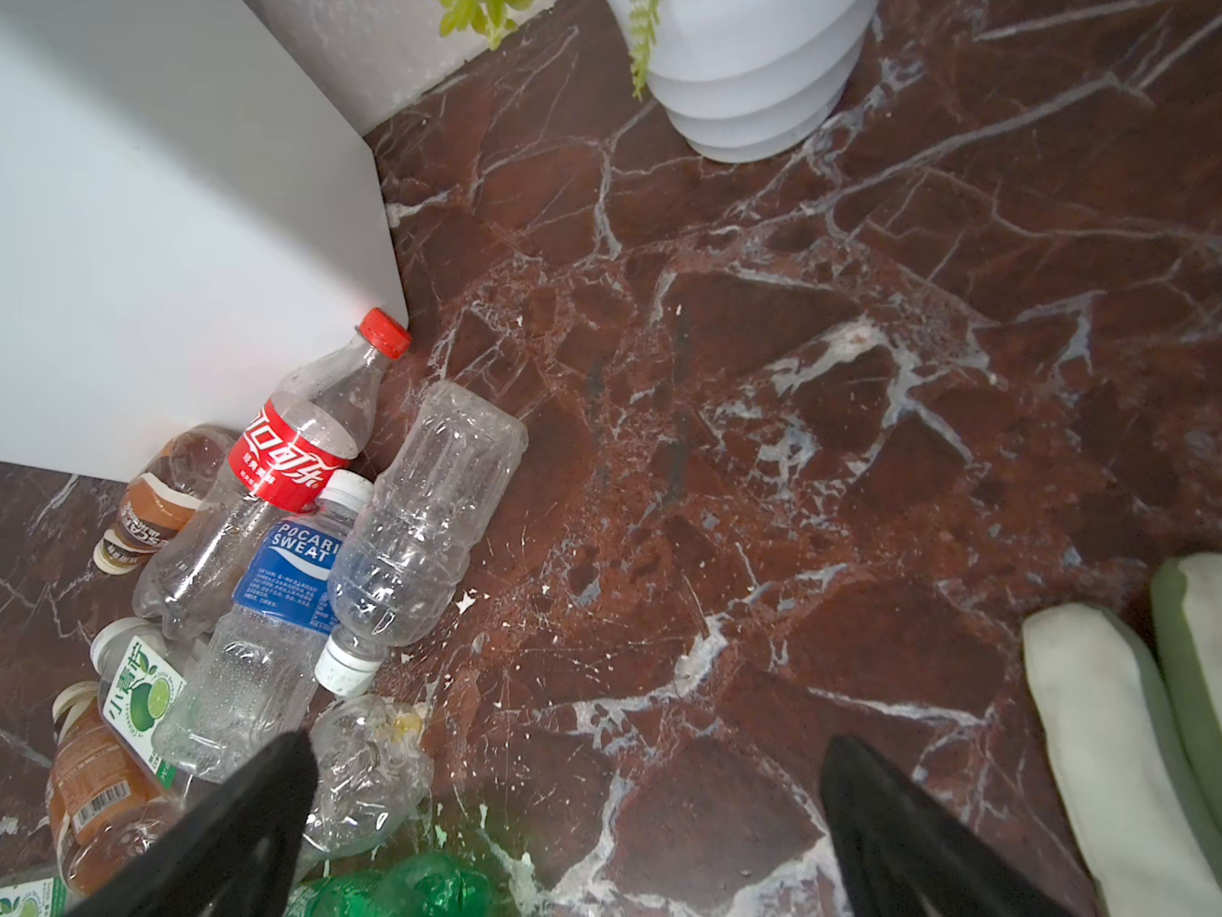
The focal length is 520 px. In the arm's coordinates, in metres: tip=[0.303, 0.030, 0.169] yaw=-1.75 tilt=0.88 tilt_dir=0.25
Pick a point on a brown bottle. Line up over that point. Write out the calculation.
Brown bottle: pixel (169, 488)
Going straight down, the gripper lands at: (716, 685)
Offset right in the picture ≈ -0.334 m
Offset up in the picture ≈ 0.111 m
Picture right, in the arm's axes = (cos(yaw), sin(yaw)) = (cos(-1.75), sin(-1.75)) = (-0.178, -0.984)
Picture up, in the arm's axes = (-sin(yaw), cos(yaw)) = (0.984, -0.178)
Move = offset right × picture right + offset up × picture up = -0.334 × (-0.178, -0.984) + 0.111 × (0.984, -0.178) = (0.169, 0.309) m
Goal = tip + move = (0.303, 0.030) + (0.169, 0.309) = (0.472, 0.339) m
Length of the move = √(0.169² + 0.309²) = 0.352 m
Lined up before moving (within 0.02 m)? 0.352 ≥ 0.02, so no
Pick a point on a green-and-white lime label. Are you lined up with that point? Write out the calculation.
Green-and-white lime label: pixel (149, 682)
Going straight down, the gripper lands at: (716, 685)
Offset right in the picture ≈ -0.355 m
Offset up in the picture ≈ -0.004 m
Picture right, in the arm's axes = (cos(yaw), sin(yaw)) = (cos(-1.75), sin(-1.75)) = (-0.178, -0.984)
Picture up, in the arm's axes = (-sin(yaw), cos(yaw)) = (0.984, -0.178)
Move = offset right × picture right + offset up × picture up = -0.355 × (-0.178, -0.984) + (-0.004) × (0.984, -0.178) = (0.059, 0.350) m
Goal = tip + move = (0.303, 0.030) + (0.059, 0.350) = (0.362, 0.380) m
Length of the move = √(0.059² + 0.350²) = 0.355 m
Lined up (within 0.02 m)? 0.355 ≥ 0.02, so no
